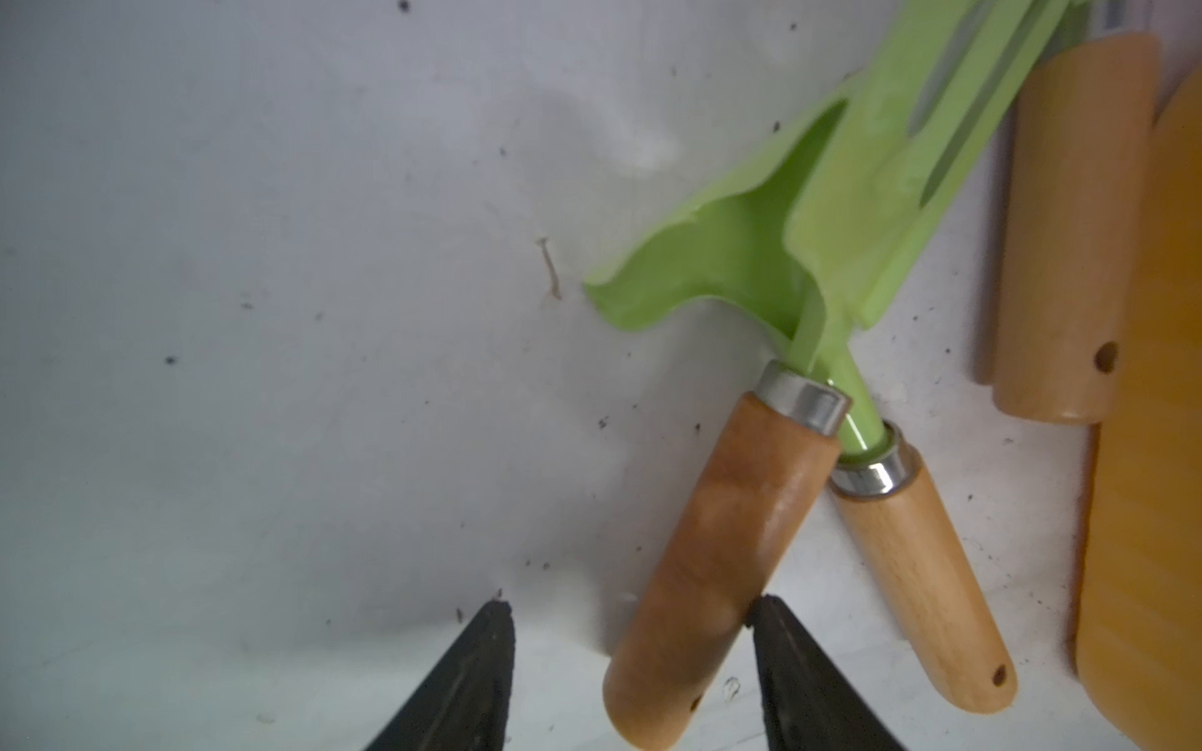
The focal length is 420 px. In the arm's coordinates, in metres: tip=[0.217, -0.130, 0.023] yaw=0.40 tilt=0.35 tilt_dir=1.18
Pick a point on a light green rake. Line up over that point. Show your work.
Light green rake: pixel (708, 552)
Where the gripper would land: (609, 580)
Offset right in the picture ≈ 0.017 m
Offset up in the picture ≈ 0.017 m
Picture right, in the arm's axes = (cos(yaw), sin(yaw)) = (cos(0.40), sin(0.40)) = (0.921, 0.389)
Picture up, in the arm's axes = (-sin(yaw), cos(yaw)) = (-0.389, 0.921)
Move = offset right × picture right + offset up × picture up = 0.017 × (0.921, 0.389) + 0.017 × (-0.389, 0.921) = (0.009, 0.022) m
New position = tip + move = (0.217, -0.130) + (0.009, 0.022) = (0.226, -0.108) m
Length of the move = √(0.009² + 0.022²) = 0.024 m
Lined up before moving (within 0.02 m)? 0.024 ≥ 0.02, so no
